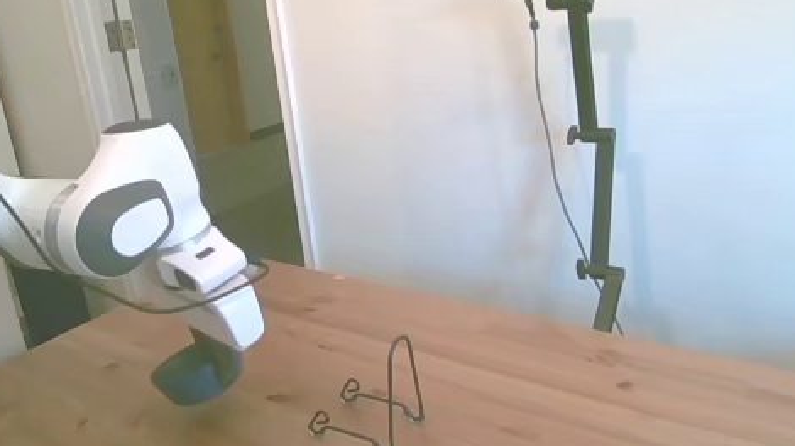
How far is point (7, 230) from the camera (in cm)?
66.3
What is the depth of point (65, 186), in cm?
66.0
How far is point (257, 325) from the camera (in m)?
0.720
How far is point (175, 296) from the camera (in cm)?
78.8
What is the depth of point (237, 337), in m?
0.706
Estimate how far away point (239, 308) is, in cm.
70.4
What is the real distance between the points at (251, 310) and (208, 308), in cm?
5.4
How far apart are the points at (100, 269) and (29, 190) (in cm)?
12.9
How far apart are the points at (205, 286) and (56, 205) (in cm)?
16.6
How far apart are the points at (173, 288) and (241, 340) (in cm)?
10.3
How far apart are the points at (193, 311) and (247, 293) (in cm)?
9.3
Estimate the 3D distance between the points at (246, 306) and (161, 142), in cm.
19.5
